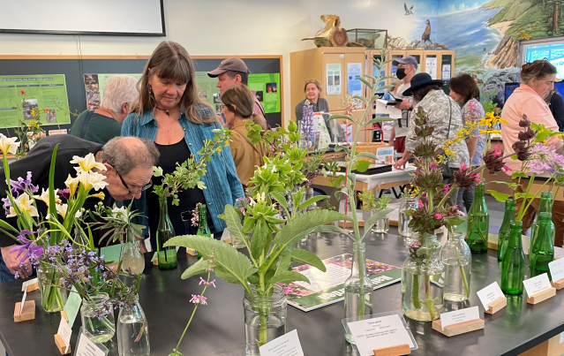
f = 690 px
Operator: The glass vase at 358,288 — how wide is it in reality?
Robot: Measured across, the glass vase at 358,288 comes to 7 cm.
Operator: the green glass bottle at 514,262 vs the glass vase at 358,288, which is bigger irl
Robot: When the green glass bottle at 514,262 is compared to the glass vase at 358,288, the one with the greater longest dimension is the glass vase.
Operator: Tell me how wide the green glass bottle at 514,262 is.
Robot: Measured across, the green glass bottle at 514,262 comes to 6 cm.
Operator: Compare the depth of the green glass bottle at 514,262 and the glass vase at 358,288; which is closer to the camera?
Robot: Comparing the green glass bottle at 514,262 and the glass vase at 358,288, the smaller distance from the camera belongs to the glass vase.
